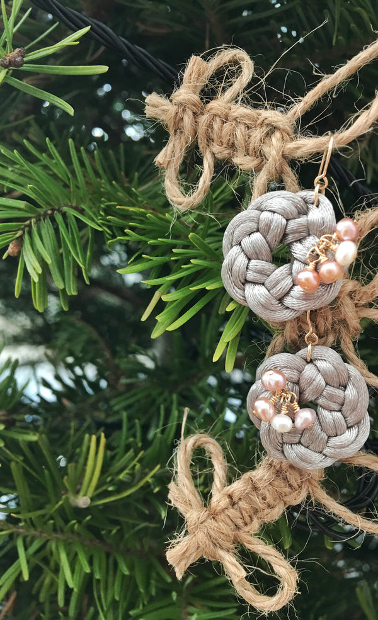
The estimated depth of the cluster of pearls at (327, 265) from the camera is 0.157 m.
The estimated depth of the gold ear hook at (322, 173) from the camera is 0.167 m.
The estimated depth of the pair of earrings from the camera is 0.164 m.
